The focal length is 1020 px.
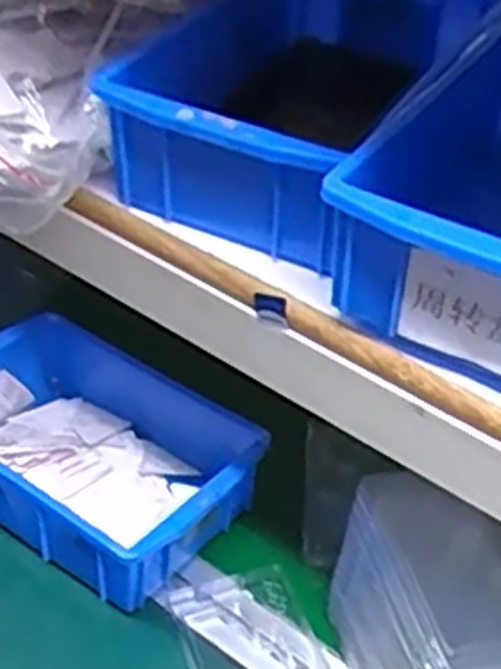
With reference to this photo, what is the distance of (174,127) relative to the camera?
45.2 centimetres

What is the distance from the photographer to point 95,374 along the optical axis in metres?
0.716

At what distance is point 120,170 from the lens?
19.25 inches

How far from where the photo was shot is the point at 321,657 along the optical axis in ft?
1.898

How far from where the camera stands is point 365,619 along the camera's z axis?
1.865 ft

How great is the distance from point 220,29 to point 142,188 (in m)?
0.114

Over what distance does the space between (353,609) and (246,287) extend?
21.2 cm

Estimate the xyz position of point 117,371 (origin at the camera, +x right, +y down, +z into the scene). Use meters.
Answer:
(-0.094, 0.027, 0.720)

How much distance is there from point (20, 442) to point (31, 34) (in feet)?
0.820

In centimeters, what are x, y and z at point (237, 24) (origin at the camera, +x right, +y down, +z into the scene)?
(-0.7, -16.0, 56.5)

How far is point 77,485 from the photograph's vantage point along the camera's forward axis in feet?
2.134

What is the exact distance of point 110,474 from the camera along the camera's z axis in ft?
2.162

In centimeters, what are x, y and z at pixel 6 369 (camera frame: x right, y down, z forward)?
(-16.5, 2.5, 69.2)

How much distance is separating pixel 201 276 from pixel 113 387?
25.6cm

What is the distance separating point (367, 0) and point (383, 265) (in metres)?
0.220

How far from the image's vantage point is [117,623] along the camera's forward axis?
0.585m

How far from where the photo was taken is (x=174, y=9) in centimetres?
53.1
